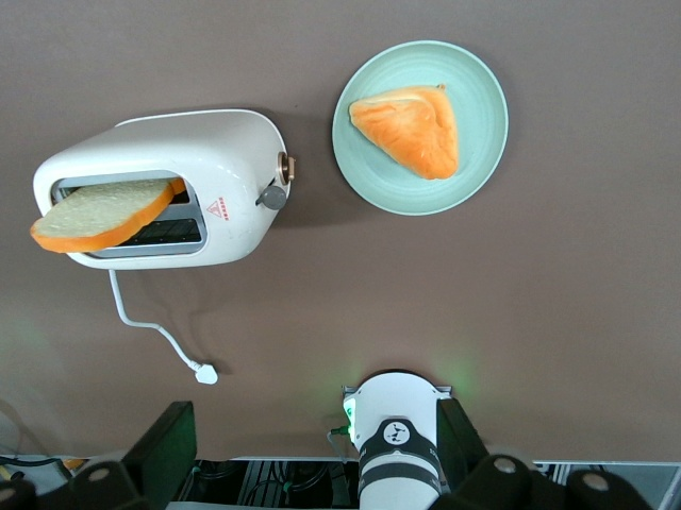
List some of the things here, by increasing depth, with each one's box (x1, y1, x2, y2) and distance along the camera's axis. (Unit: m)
- bread slice: [31, 178, 185, 253], 0.354 m
- white toaster: [34, 109, 294, 270], 0.373 m
- bread slice: [349, 85, 459, 180], 0.443 m
- light green plate: [332, 40, 509, 216], 0.456 m

